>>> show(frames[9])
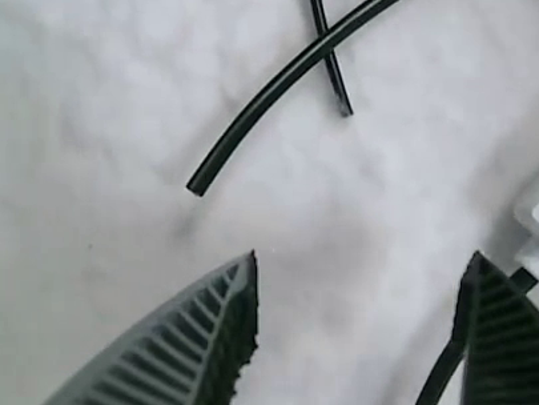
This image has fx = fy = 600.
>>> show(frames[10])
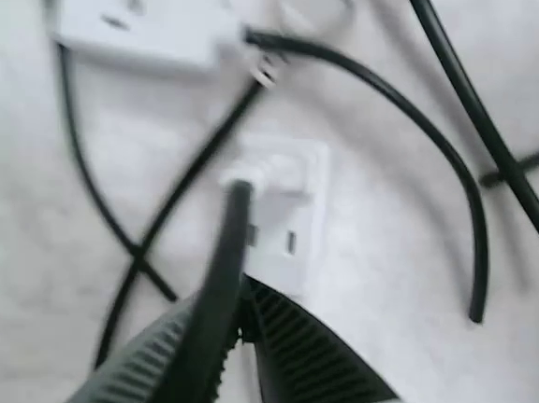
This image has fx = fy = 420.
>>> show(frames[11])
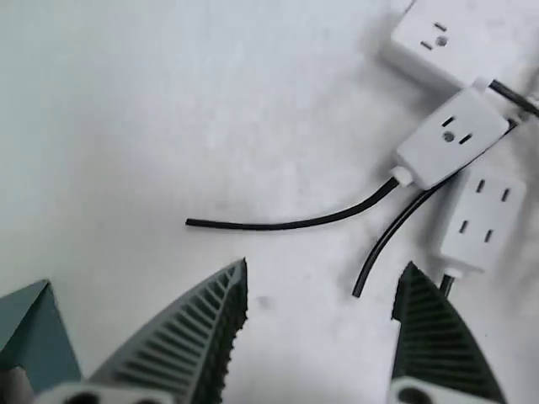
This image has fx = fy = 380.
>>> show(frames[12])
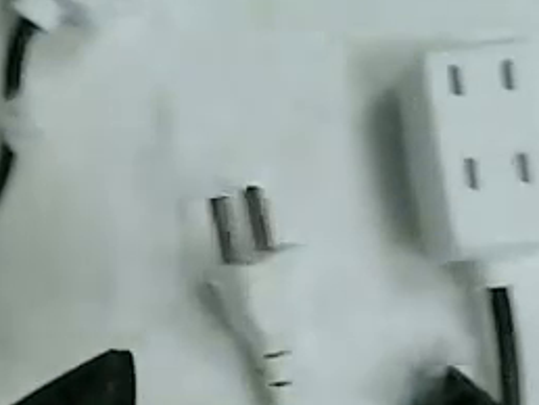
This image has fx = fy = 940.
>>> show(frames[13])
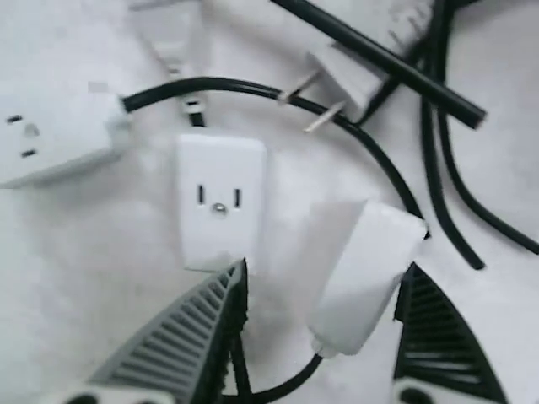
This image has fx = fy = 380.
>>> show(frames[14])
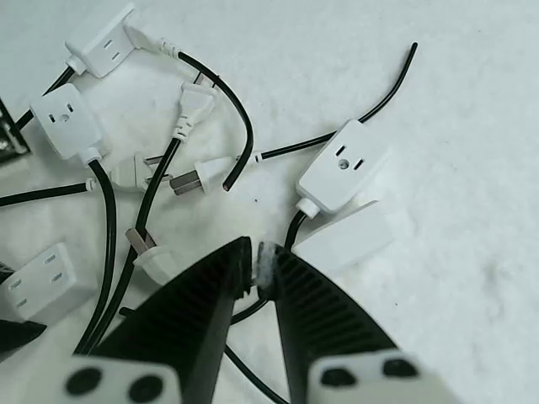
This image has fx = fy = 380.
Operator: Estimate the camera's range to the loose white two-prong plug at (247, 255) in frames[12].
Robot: Estimated at 0.234 metres.
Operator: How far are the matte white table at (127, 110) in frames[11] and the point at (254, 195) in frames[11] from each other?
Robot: It's about 0.102 metres.
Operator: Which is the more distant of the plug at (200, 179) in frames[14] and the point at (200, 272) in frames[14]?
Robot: The plug at (200, 179) in frames[14] lies farther out.
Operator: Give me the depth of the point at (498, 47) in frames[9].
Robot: Estimated at 0.150 metres.
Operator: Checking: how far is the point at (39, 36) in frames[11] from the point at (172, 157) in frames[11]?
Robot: They're about 0.134 metres apart.
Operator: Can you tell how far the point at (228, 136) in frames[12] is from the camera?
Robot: Looks like 0.240 metres.
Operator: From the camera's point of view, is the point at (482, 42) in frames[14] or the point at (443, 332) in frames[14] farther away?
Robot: It's the point at (482, 42) in frames[14].
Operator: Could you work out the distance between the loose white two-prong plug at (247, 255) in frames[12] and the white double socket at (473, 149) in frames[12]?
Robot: 0.059 metres or so.
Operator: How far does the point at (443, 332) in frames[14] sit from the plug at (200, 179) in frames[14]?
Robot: My estimate is 0.148 metres.
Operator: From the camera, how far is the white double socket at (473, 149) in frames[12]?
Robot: Roughly 0.224 metres from the viewpoint.
